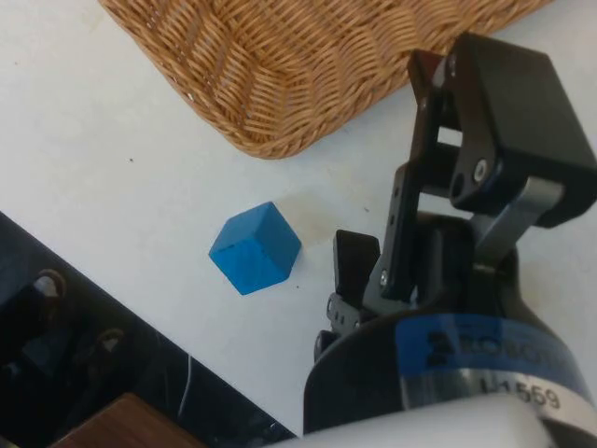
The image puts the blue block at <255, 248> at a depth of forty-four centimetres.
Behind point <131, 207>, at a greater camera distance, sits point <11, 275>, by one hundred twenty-three centimetres.
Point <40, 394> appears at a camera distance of one hundred seventy-nine centimetres.
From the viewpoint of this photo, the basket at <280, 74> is thirty-nine centimetres away.
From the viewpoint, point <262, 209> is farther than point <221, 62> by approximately nine centimetres.
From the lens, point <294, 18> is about thirty-six centimetres away.
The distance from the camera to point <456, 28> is thirty centimetres.
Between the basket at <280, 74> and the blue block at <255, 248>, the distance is thirteen centimetres.
